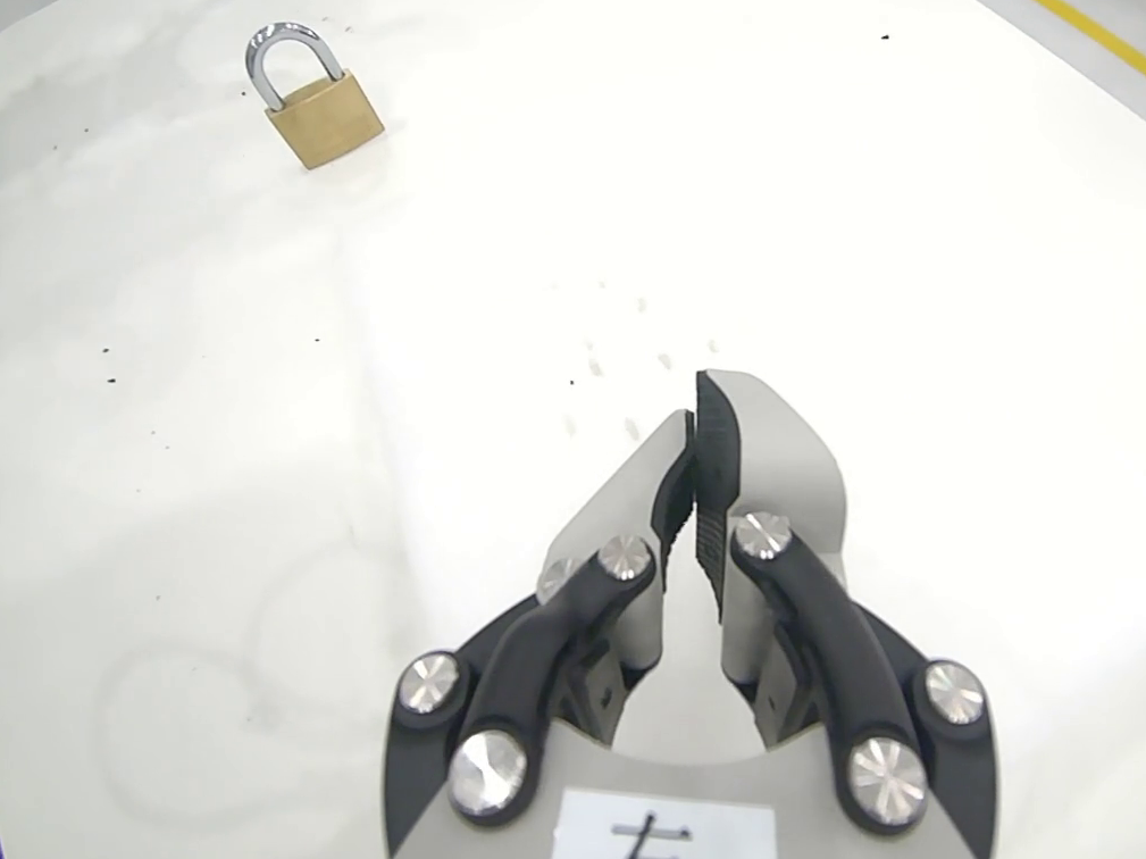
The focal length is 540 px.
To move the padlock near (325,118) onto the spot where the silver shackle near (284,31) is, which way and how far in camera left/right, up/down and forward/back?

0.0 inches to the left, then 0.9 inches up, then 1.3 inches back

Considering only width, is the padlock near (325,118) too wide to pass between fingers opened to 3 inches? Write 1 for yes and 0 for no.

0

